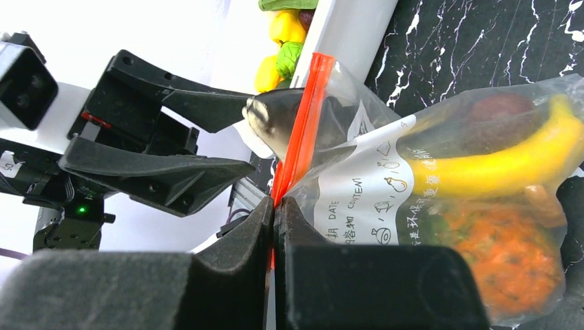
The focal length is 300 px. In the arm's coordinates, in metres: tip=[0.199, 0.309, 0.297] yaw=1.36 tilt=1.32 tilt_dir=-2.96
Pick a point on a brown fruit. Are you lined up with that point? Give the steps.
Brown fruit: pixel (497, 130)
Going straight down, the gripper lands at: (330, 206)
Offset right in the picture ≈ 0.036 m
Offset up in the picture ≈ 0.067 m
Picture right, in the arm's axes = (cos(yaw), sin(yaw)) = (cos(1.36), sin(1.36)) = (0.209, 0.978)
Picture up, in the arm's axes = (-sin(yaw), cos(yaw)) = (-0.978, 0.209)
Move = offset right × picture right + offset up × picture up = 0.036 × (0.209, 0.978) + 0.067 × (-0.978, 0.209) = (-0.058, 0.049) m
Target = tip + move = (0.199, 0.309) + (-0.058, 0.049) = (0.141, 0.358) m
Length of the move = √((-0.058)² + 0.049²) = 0.076 m
Lined up (within 0.02 m)? 0.076 ≥ 0.02, so no
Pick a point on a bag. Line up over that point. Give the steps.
Bag: pixel (445, 179)
Going straight down, the gripper lands at: (330, 206)
Offset right in the picture ≈ 0.019 m
Offset up in the picture ≈ 0.022 m
Picture right, in the arm's axes = (cos(yaw), sin(yaw)) = (cos(1.36), sin(1.36)) = (0.209, 0.978)
Picture up, in the arm's axes = (-sin(yaw), cos(yaw)) = (-0.978, 0.209)
Move = offset right × picture right + offset up × picture up = 0.019 × (0.209, 0.978) + 0.022 × (-0.978, 0.209) = (-0.018, 0.023) m
Target = tip + move = (0.199, 0.309) + (-0.018, 0.023) = (0.181, 0.332) m
Length of the move = √((-0.018)² + 0.023²) = 0.029 m
Lined up before moving (within 0.02 m)? 0.029 ≥ 0.02, so no
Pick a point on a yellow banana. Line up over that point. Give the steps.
Yellow banana: pixel (495, 174)
Going straight down, the gripper lands at: (330, 206)
Offset right in the picture ≈ 0.033 m
Offset up in the picture ≈ 0.029 m
Picture right, in the arm's axes = (cos(yaw), sin(yaw)) = (cos(1.36), sin(1.36)) = (0.209, 0.978)
Picture up, in the arm's axes = (-sin(yaw), cos(yaw)) = (-0.978, 0.209)
Move = offset right × picture right + offset up × picture up = 0.033 × (0.209, 0.978) + 0.029 × (-0.978, 0.209) = (-0.021, 0.038) m
Target = tip + move = (0.199, 0.309) + (-0.021, 0.038) = (0.178, 0.347) m
Length of the move = √((-0.021)² + 0.038²) = 0.043 m
Lined up before moving (within 0.02 m)? 0.043 ≥ 0.02, so no
